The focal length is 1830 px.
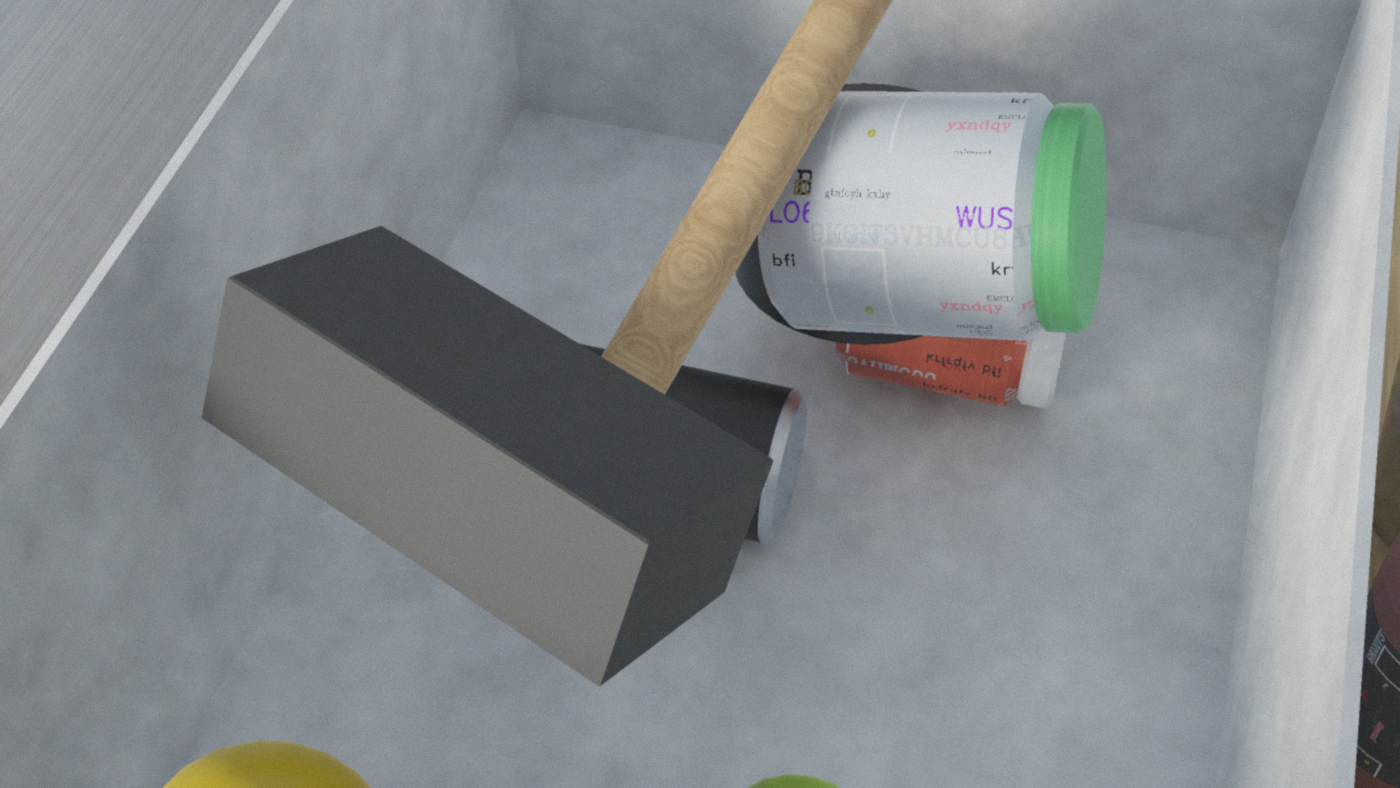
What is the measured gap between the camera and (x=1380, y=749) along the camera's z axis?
2.235ft

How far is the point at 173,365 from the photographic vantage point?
64.7cm

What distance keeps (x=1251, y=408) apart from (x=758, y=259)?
0.24 m

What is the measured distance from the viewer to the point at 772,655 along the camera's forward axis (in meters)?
0.75

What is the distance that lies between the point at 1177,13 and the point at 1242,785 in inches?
13.74

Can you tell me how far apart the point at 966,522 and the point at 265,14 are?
0.55 m

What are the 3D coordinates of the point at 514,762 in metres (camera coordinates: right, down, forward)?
(-0.073, 0.144, 0.717)

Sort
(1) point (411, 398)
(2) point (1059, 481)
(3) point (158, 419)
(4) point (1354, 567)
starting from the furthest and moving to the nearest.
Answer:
(2) point (1059, 481) > (3) point (158, 419) > (1) point (411, 398) > (4) point (1354, 567)

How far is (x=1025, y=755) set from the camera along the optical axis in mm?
715

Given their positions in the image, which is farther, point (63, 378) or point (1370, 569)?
point (1370, 569)

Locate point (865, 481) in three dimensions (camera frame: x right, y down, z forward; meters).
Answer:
(0.073, 0.038, 0.802)

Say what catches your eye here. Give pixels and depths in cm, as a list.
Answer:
- jar (942, 217): 63.0 cm

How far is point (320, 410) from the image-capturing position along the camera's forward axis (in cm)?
56.4

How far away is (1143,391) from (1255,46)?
6.30 inches

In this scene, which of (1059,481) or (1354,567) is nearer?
(1354,567)

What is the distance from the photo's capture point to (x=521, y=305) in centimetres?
87.3

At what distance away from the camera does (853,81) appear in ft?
2.91

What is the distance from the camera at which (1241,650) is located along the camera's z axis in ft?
2.34
